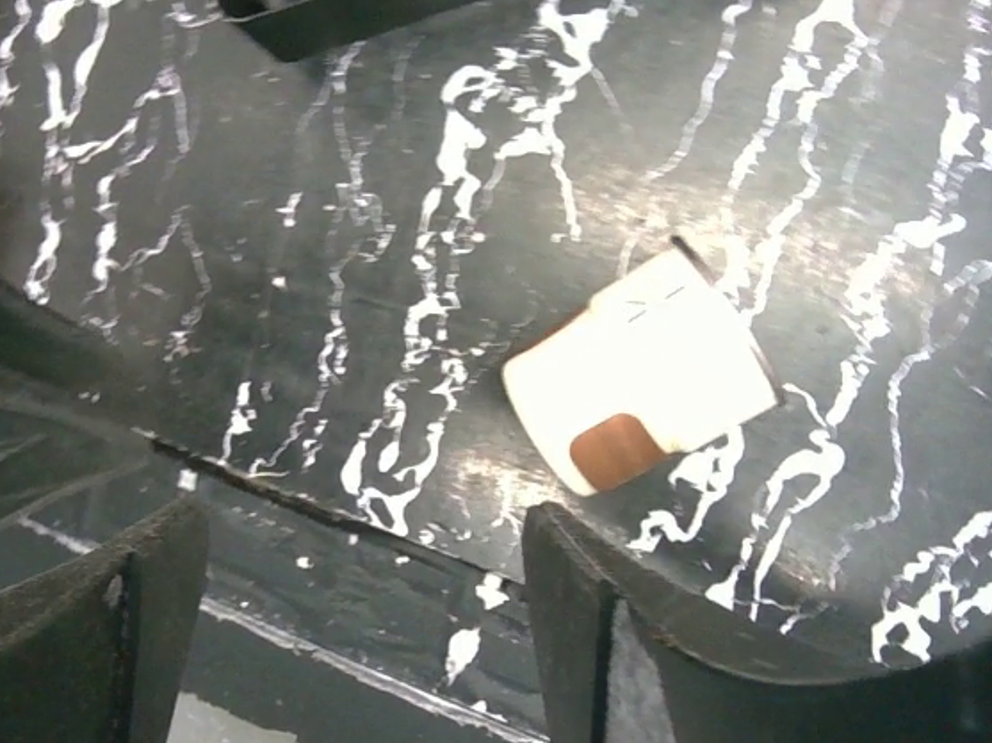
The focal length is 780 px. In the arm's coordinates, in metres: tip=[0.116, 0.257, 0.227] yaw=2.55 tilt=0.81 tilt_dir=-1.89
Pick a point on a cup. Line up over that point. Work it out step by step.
Cup: pixel (643, 380)
Going straight down, the gripper lands at: (508, 418)
Gap right in the picture ≈ 0.057 m
Gap up in the picture ≈ 0.020 m
Picture right, in the arm's axes = (cos(yaw), sin(yaw)) = (cos(2.55), sin(2.55)) = (-0.830, 0.558)
Picture up, in the arm's axes = (-sin(yaw), cos(yaw)) = (-0.558, -0.830)
Move = gap right · picture right + gap up · picture up = 0.057 · (-0.830, 0.558) + 0.020 · (-0.558, -0.830) = (-0.058, 0.015) m
Target = tip + move = (0.116, 0.257) + (-0.058, 0.015) = (0.058, 0.272) m
Length of the move = √((-0.058)² + 0.015²) = 0.060 m
Already lined up (within 0.02 m)? 0.060 ≥ 0.02, so no
